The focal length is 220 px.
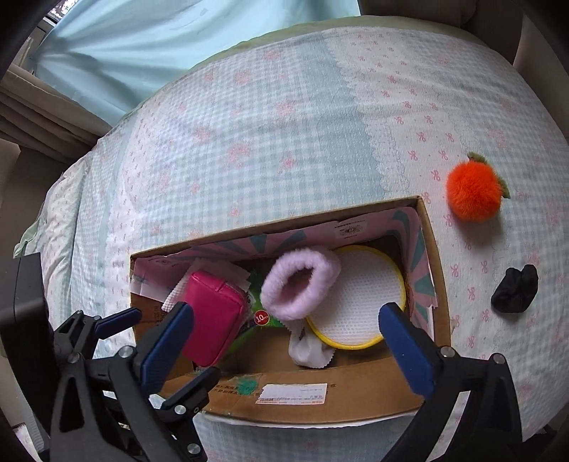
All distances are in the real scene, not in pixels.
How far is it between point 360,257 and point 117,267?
494 millimetres

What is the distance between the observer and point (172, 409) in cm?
8.5

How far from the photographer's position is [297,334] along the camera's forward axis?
234mm

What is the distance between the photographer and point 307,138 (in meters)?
0.289

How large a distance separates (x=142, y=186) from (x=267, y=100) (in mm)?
323

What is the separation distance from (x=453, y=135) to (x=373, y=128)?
0.412 feet

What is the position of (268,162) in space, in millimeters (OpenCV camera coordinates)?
(-25, -117, 302)

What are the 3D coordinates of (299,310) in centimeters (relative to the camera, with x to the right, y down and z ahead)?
(1.3, 6.1, 19.1)

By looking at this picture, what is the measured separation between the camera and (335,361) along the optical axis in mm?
220

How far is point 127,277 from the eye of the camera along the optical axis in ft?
1.209

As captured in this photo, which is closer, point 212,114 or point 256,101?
point 256,101

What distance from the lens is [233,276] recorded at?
0.244 metres

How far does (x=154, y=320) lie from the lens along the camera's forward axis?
23.5 cm

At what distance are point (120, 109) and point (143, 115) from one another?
0.581 m

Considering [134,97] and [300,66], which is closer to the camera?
[300,66]

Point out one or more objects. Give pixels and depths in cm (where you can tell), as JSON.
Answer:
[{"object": "orange plush fruit", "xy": [474, 192]}, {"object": "magenta pouch", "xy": [213, 316], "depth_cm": 20.5}, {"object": "lilac fluffy cuff", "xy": [299, 284], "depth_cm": 19.6}, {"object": "open cardboard box", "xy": [355, 394], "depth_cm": 15.2}, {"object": "pale blue curtain", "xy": [160, 42]}]

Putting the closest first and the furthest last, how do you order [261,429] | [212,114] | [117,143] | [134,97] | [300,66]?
[261,429]
[300,66]
[212,114]
[117,143]
[134,97]

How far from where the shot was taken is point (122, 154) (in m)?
0.479
